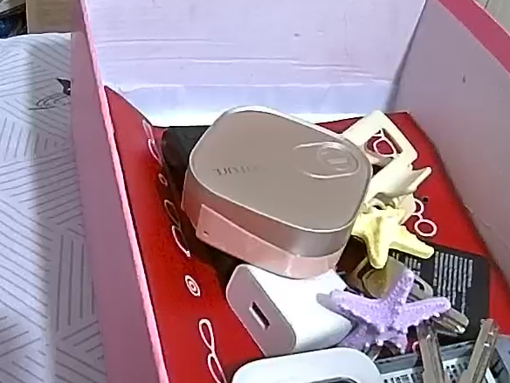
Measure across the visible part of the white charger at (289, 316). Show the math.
Real size ≈ 3.1 cm
Edges: (284, 276), (295, 353)
Size in the image = √((295 − 284)² + (353 − 276)²) = 78 px
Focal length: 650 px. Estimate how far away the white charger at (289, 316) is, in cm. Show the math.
Distance from the camera = focal length × real size / size in the image = 650 × 3.1 / 78 = 25.8 cm
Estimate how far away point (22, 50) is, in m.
0.399
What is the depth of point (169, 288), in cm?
25.7
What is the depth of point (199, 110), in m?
0.360
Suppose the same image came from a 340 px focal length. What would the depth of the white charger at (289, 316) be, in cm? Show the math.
Distance from the camera = focal length × real size / size in the image = 340 × 3.1 / 78 = 13.5 cm
